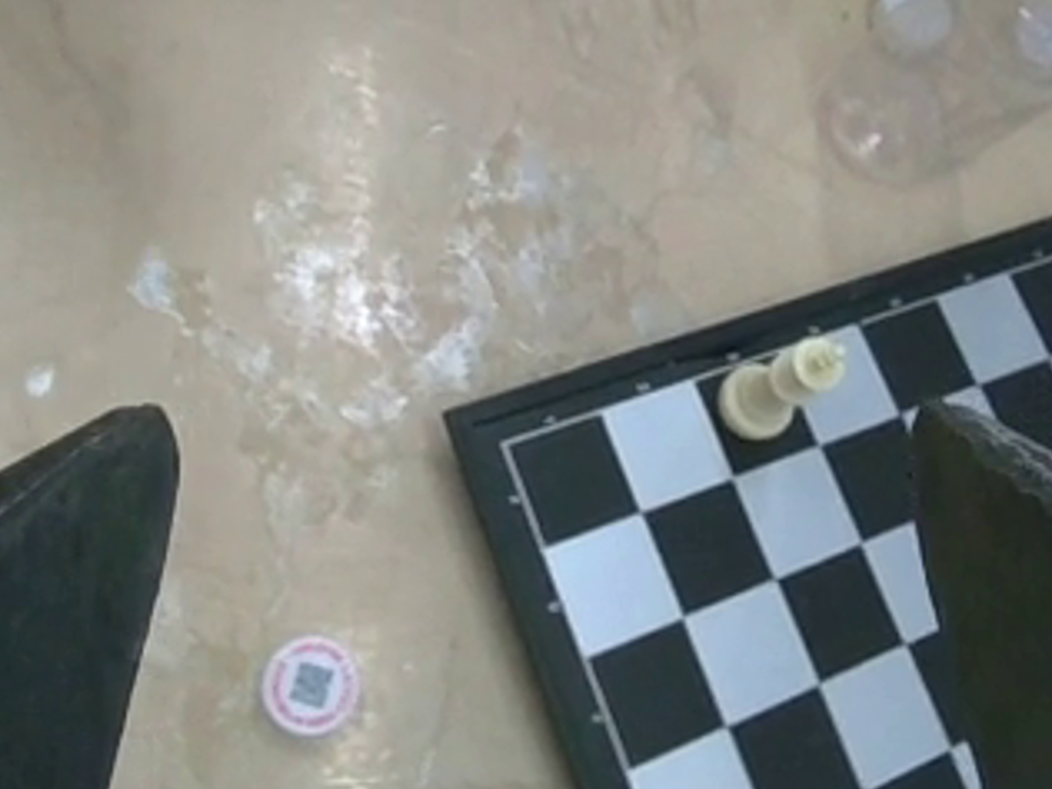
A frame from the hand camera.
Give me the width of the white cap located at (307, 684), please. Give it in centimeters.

2.8 cm.

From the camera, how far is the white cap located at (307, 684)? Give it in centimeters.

38.6 cm.

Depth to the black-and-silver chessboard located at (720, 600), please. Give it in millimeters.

421 mm.

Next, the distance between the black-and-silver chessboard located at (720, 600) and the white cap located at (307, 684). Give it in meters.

0.132 m.

